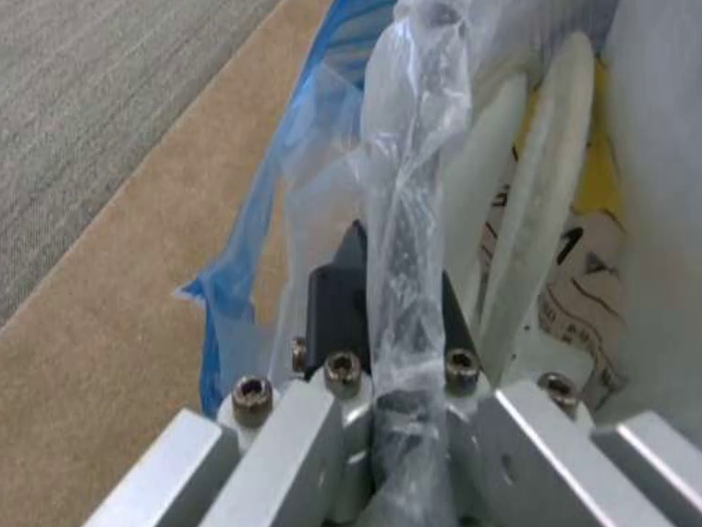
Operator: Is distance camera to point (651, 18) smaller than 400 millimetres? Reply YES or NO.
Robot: YES.
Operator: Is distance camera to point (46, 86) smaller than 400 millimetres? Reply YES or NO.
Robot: NO.
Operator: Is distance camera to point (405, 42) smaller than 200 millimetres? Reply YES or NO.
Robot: YES.
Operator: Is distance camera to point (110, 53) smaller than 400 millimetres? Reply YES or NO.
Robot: NO.
